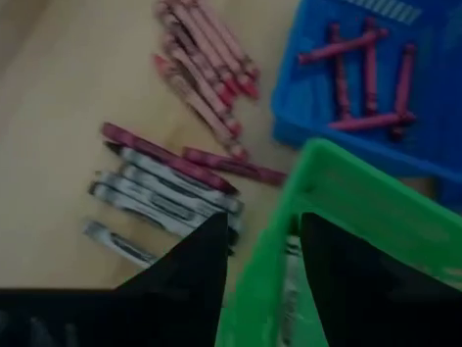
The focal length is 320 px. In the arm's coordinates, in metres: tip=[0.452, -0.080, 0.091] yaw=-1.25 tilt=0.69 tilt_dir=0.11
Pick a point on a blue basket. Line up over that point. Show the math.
Blue basket: at (441, 22)
Spot straight below the gripper: (230, 251)
Error right in the image ≈ 0.145 m
Error up in the image ≈ 0.156 m
Image right, in the arm's axes = (cos(yaw), sin(yaw)) = (cos(-1.25), sin(-1.25)) = (0.315, -0.949)
Image up, in the arm's axes = (-sin(yaw), cos(yaw)) = (0.949, 0.315)
Move = error right · image right + error up · image up = 0.145 · (0.315, -0.949) + 0.156 · (0.949, 0.315) = (0.194, -0.088) m
Goal = tip + move = (0.452, -0.080) + (0.194, -0.088) = (0.646, -0.168) m
Distance to move = √(0.194² + (-0.088)²) = 0.213 m
Lined up before moving (within 0.02 m)? 0.213 ≥ 0.02, so no
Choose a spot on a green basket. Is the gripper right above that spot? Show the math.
Green basket: at (337, 188)
Spot straight below the gripper: (230, 251)
Error right in the image ≈ 0.056 m
Error up in the image ≈ 0.033 m
Image right, in the arm's axes = (cos(yaw), sin(yaw)) = (cos(-1.25), sin(-1.25)) = (0.315, -0.949)
Image up, in the arm's axes = (-sin(yaw), cos(yaw)) = (0.949, 0.315)
Move = error right · image right + error up · image up = 0.056 · (0.315, -0.949) + 0.033 · (0.949, 0.315) = (0.049, -0.043) m
Goal = tip + move = (0.452, -0.080) + (0.049, -0.043) = (0.501, -0.123) m
Distance to move = √(0.049² + (-0.043)²) = 0.065 m
Lined up (within 0.02 m)? 0.065 ≥ 0.02, so no
